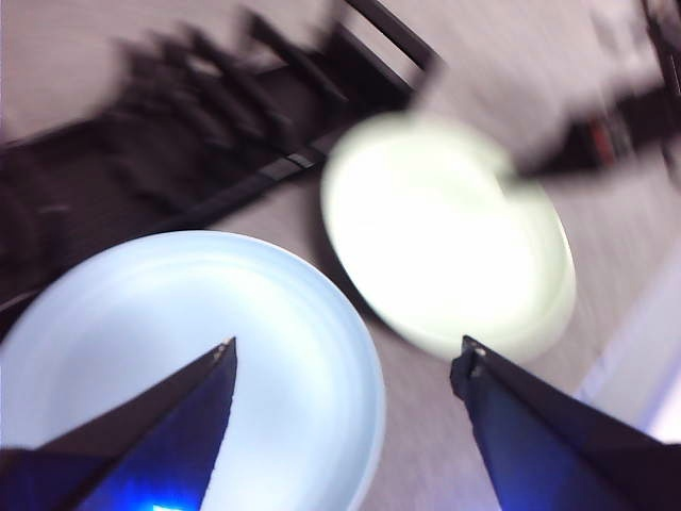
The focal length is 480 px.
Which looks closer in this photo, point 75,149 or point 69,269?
point 69,269

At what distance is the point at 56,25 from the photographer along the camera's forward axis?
0.408 metres

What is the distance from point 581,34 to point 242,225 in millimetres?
531

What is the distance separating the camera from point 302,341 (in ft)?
1.013

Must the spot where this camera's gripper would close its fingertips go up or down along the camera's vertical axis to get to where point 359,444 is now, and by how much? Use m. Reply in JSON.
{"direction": "down", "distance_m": 0.081}

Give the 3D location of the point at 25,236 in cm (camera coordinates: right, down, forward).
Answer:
(-18.1, -1.1, 27.1)

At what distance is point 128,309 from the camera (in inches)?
11.70

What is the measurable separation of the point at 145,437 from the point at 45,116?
0.372 metres

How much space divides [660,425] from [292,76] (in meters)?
0.368

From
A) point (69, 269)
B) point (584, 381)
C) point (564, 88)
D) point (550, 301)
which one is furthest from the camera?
point (564, 88)

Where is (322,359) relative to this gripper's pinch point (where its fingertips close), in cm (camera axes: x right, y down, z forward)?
(-1.6, 3.8, 17.0)

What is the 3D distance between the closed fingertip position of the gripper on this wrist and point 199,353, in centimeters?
18.7

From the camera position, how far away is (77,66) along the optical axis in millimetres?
389

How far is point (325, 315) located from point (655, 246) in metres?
0.327

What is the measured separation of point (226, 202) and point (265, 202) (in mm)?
32

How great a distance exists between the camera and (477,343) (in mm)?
106

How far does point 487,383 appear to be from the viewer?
0.094 meters

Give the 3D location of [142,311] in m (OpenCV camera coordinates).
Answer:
(-0.127, 0.034, 0.299)

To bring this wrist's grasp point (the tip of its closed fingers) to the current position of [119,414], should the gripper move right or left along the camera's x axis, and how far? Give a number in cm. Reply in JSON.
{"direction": "left", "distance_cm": 3.5}

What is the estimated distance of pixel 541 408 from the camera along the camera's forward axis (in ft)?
0.255

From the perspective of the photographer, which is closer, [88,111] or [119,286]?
[119,286]

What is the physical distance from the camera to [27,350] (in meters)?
0.270

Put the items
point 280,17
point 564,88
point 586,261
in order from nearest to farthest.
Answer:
1. point 586,261
2. point 280,17
3. point 564,88

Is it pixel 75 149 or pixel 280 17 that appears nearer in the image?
pixel 75 149

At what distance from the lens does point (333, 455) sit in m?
0.273

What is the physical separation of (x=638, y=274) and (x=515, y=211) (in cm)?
11.9

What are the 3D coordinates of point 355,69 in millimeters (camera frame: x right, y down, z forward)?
(6, -164, 426)
